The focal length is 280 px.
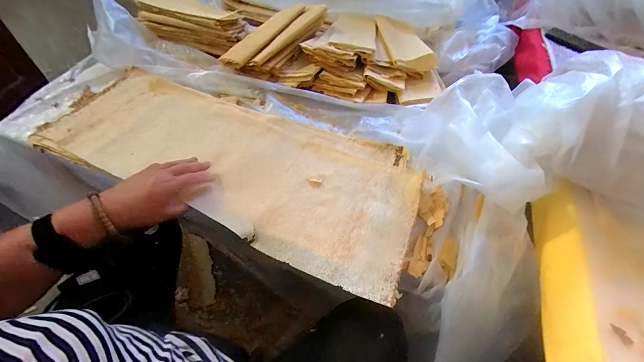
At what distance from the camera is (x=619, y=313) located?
0.336m

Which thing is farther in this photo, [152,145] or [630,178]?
[152,145]

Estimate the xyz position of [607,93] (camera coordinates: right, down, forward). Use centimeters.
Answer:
(38.6, -11.9, 38.0)

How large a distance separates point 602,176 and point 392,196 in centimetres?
30.5

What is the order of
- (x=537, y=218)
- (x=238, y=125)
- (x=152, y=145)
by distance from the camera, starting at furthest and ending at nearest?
1. (x=238, y=125)
2. (x=152, y=145)
3. (x=537, y=218)

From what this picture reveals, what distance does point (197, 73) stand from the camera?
2.311ft

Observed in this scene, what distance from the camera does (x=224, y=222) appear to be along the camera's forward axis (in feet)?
1.498

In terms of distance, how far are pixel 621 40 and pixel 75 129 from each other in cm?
139.5

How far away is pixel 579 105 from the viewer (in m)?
0.383

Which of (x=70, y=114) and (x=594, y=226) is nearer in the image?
(x=594, y=226)

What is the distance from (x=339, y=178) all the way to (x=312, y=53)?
35.7cm

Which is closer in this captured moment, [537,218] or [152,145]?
[537,218]

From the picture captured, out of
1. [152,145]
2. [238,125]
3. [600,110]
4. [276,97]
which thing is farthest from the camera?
[276,97]

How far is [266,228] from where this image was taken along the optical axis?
47.1 cm

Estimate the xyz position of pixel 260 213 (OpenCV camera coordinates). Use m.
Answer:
(-0.106, 0.057, 0.484)

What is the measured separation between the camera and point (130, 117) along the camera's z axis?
1.966 feet

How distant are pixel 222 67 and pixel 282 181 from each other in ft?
1.306

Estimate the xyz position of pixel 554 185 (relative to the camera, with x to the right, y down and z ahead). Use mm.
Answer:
(366, 7, 442)

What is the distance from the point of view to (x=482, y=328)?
1.286 feet

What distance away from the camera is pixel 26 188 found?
685 millimetres

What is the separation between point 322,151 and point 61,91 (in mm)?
610

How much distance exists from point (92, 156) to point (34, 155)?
202mm

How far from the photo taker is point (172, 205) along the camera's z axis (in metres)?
0.447
